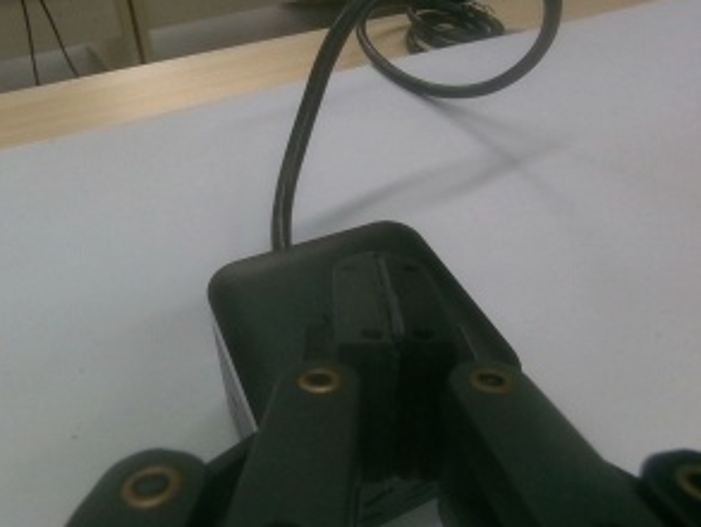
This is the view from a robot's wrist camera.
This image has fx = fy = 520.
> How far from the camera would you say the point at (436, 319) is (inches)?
About 3.4 in.
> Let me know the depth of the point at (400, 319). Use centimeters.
About 8.6 cm.
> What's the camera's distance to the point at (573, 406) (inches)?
About 6.9 in.
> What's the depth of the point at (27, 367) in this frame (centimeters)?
About 16.7 cm.
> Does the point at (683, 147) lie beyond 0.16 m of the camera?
Yes.
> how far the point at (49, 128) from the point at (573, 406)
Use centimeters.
About 30.4 cm.
